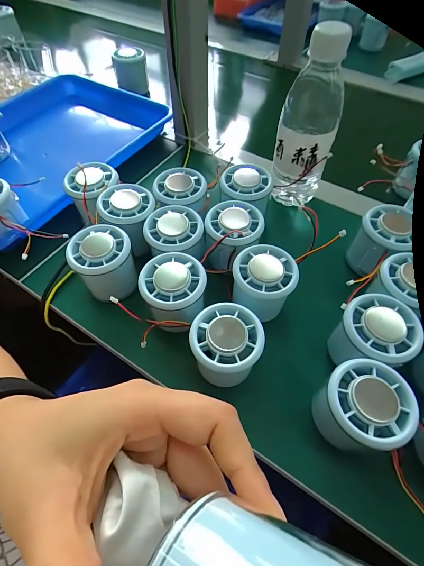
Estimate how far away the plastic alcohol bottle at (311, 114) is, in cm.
32.3
